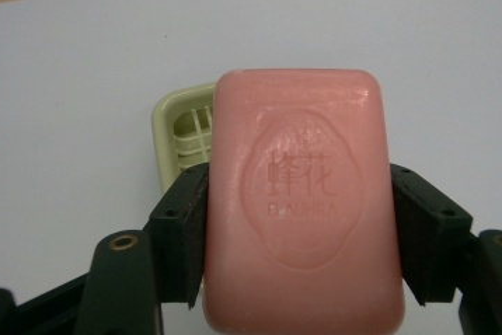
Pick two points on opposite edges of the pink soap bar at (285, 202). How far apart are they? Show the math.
Real size: about 4.9 cm
Opposite edges: (209, 202), (391, 202)
Size in the image = 391 - 209 = 182 px
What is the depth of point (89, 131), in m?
0.210
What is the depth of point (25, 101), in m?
0.222
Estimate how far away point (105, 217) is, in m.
0.183
